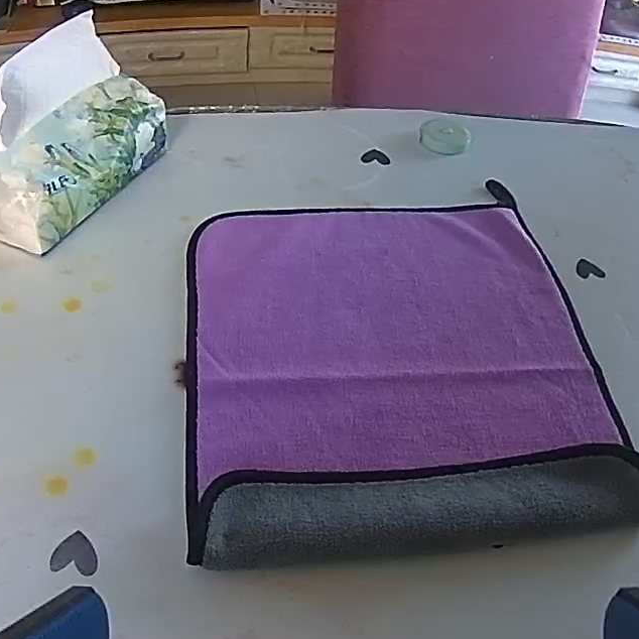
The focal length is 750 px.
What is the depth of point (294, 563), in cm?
41.6
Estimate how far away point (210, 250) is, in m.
0.563
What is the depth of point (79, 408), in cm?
46.4
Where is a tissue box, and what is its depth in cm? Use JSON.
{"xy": [57, 172], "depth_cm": 51.7}
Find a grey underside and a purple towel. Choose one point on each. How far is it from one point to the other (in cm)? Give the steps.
Grey underside: pixel (467, 509), depth: about 43.2 cm
Purple towel: pixel (416, 354), depth: about 52.2 cm
Offset in the image plane: about 10.0 cm
Depth offset = 52.2 - 43.2 = 9.0 cm
Straight-line distance = sqrt(offset in the image plane^2 + depth offset^2) = sqrt(10.0^2 + 9.0^2) = 13.5 cm
